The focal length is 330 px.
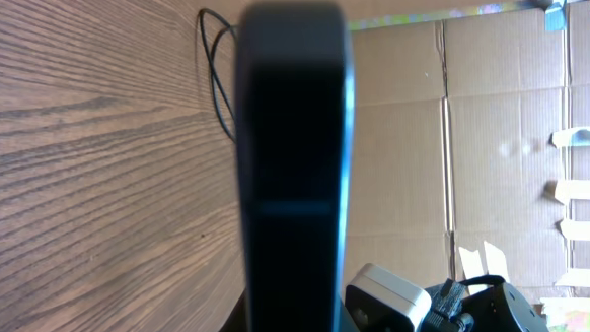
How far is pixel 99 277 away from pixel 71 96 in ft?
0.39

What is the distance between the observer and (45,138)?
187mm

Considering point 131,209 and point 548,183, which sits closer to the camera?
point 131,209

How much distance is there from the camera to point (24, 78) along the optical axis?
0.581 feet

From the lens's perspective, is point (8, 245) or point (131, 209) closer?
point (8, 245)

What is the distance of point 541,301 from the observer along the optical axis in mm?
942

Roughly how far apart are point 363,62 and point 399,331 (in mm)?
870

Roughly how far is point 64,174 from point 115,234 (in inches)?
2.33

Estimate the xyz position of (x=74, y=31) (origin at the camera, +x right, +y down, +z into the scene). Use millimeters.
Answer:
(-144, -87, 212)

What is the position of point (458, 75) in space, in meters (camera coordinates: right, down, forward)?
(0.455, -0.251, 0.909)

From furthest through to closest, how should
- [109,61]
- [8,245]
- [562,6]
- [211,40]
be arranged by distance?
[562,6] → [211,40] → [109,61] → [8,245]

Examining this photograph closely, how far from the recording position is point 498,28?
87.9cm

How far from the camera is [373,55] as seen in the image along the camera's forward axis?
939 mm

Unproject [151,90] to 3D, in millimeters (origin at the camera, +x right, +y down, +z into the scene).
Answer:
(-128, -67, 293)

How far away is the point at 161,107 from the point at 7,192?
0.16 metres

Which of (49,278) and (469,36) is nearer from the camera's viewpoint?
(49,278)

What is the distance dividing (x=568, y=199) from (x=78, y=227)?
1133mm

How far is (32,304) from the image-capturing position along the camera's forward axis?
0.568 ft

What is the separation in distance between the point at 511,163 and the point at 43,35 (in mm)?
1047

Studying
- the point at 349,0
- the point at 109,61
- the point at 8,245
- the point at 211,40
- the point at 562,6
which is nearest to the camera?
the point at 8,245

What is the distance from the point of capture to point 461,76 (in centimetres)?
90.8

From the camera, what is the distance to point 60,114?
0.20 metres

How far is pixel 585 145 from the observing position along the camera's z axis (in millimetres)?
879
